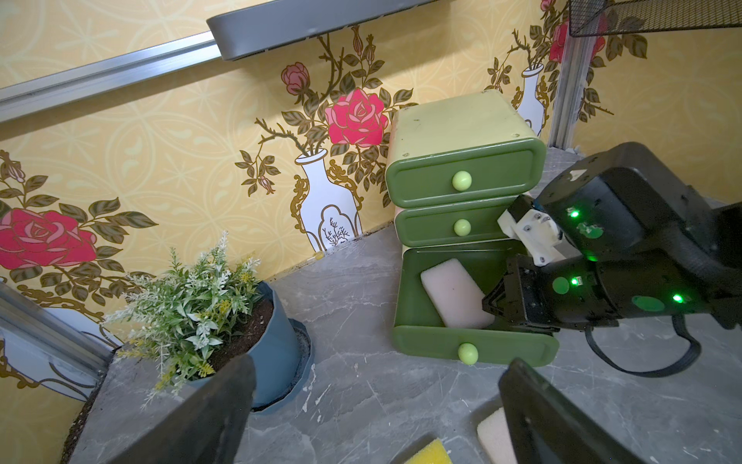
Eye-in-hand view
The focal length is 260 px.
Question: Which direction, left or right, do you sweep the potted plant to get it farther from the gripper, as the camera sees it? Format: JSON
Answer: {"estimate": "left"}

Question: With y measured upward from the image's bottom edge, is the y of the round light green knob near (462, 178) greater than the y of the potted plant? Format: JSON
Answer: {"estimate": "yes"}

Question: If you covered the right half of this photo with your hand, would most of the potted plant still be visible? Format: JSON
Answer: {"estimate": "yes"}

